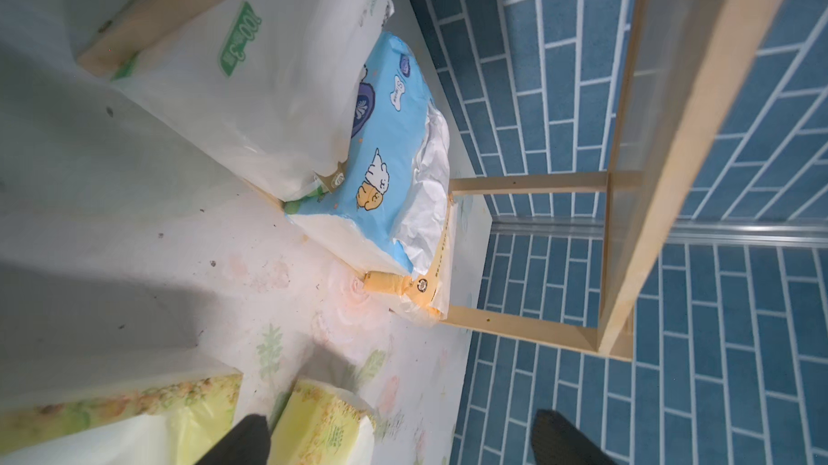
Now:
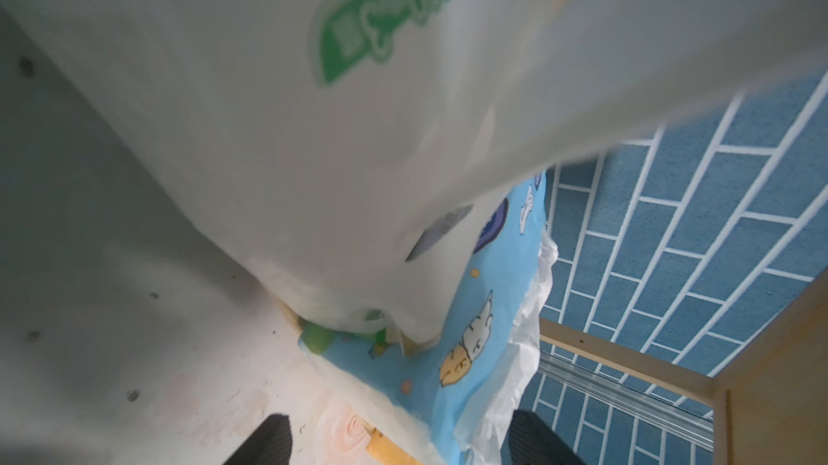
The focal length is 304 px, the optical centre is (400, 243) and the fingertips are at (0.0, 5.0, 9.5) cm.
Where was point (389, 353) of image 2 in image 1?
[326, 196]
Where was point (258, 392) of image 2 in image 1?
[279, 262]
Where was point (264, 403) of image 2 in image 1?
[285, 269]
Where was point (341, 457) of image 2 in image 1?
[355, 307]
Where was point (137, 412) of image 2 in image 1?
[218, 272]
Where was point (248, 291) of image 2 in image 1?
[250, 202]
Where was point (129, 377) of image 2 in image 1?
[208, 254]
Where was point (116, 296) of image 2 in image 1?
[186, 212]
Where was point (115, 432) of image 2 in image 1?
[212, 282]
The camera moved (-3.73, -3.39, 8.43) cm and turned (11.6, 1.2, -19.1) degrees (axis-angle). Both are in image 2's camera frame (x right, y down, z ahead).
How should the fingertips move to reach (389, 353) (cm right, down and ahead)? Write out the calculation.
In image 1: (326, 196)
Lens distortion: small, but non-square pixels can throw off triangulation
Estimated depth ≈ 8.9 cm
Right of the camera ≈ -0.3 cm
Down from the camera ≈ 3.0 cm
From the fingertips = (right, down, depth) - fingertips = (-0.3, 3.0, 8.9) - (0.0, 5.0, 9.5) = (-0.3, -2.0, -0.6) cm
Between the fingers? no
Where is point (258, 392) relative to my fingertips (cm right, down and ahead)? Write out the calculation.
In image 1: (279, 262)
Lens distortion: small, but non-square pixels can throw off triangulation
Estimated depth ≈ 13.1 cm
Right of the camera ≈ -6.1 cm
Down from the camera ≈ 6.0 cm
From the fingertips = (right, down, depth) - fingertips = (-6.1, 6.0, 13.1) - (0.0, 5.0, 9.5) = (-6.1, 1.0, 3.6) cm
Between the fingers? no
